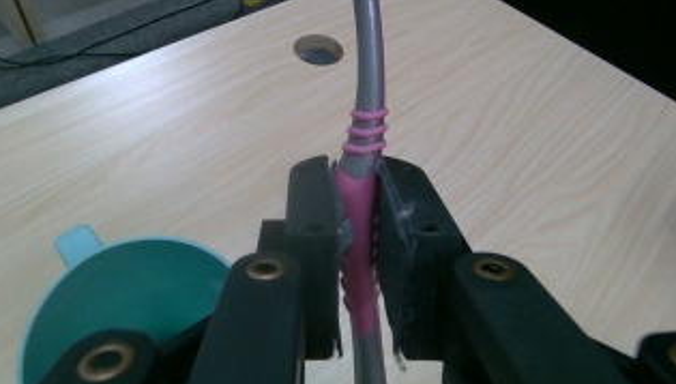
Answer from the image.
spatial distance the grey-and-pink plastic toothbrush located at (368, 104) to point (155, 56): 37.8 centimeters.
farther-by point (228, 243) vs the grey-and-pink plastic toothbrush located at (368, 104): 22.1 centimeters.
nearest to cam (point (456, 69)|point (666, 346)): Point (666, 346).
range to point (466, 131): 41.0 centimeters.
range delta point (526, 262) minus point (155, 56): -7.1 centimeters.
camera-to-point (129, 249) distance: 19.5 centimeters.
